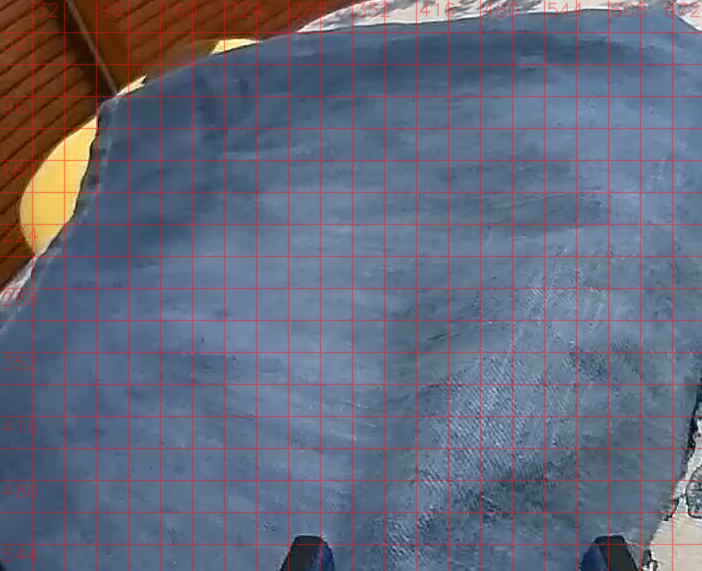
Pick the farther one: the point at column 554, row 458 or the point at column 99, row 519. The point at column 99, row 519
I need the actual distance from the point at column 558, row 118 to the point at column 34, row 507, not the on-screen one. 173 millimeters
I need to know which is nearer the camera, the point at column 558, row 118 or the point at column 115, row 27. The point at column 558, row 118
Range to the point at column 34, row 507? 163 millimeters
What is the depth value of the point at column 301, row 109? 220 millimeters
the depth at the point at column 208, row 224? 215 millimeters
